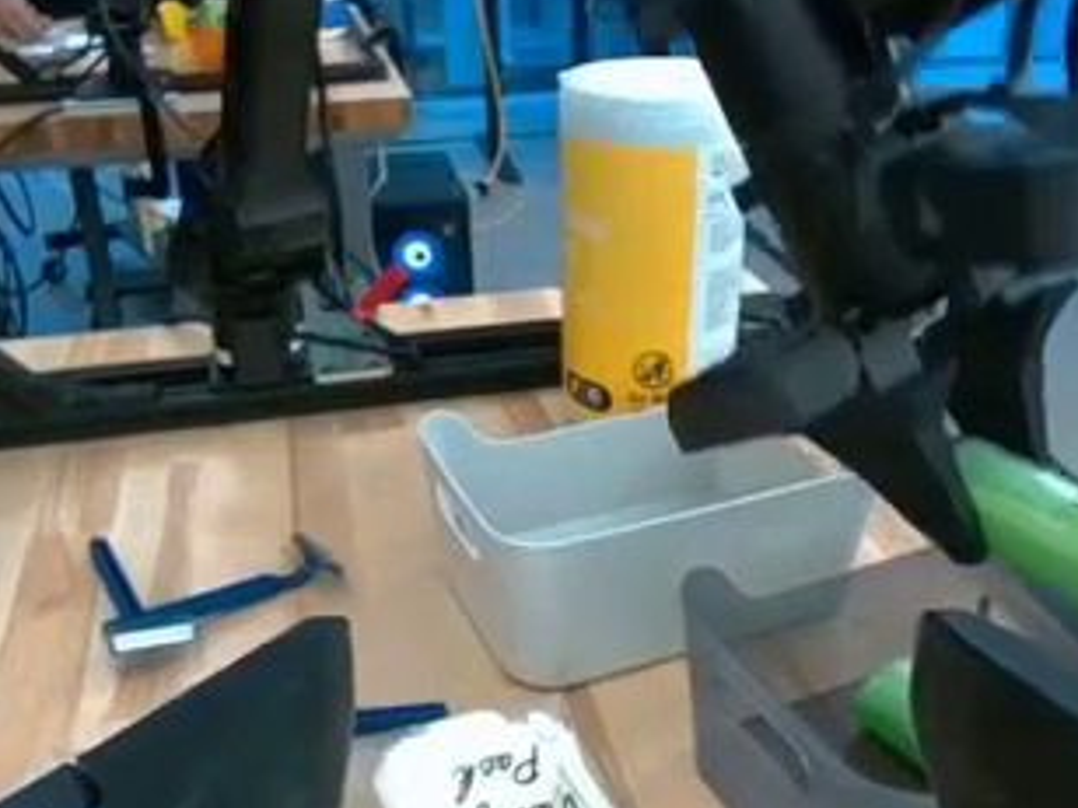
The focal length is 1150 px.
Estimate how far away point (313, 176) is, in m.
0.671
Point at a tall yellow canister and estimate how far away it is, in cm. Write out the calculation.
Location: (652, 159)
Endpoints: (566, 237), (744, 234)
Apparent size = √((744 - 566)² + (237 - 234)²) = 178 px
Real size ≈ 10.0 cm
Distance from the camera = focal length × real size / apparent size = 1150 × 10.0 / 178 = 64.6 cm
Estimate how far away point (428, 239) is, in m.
2.461
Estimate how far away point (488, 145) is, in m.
4.684
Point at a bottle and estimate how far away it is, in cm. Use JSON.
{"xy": [1072, 540], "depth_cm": 35.5}
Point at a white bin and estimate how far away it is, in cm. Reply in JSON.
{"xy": [691, 519], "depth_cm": 47.1}
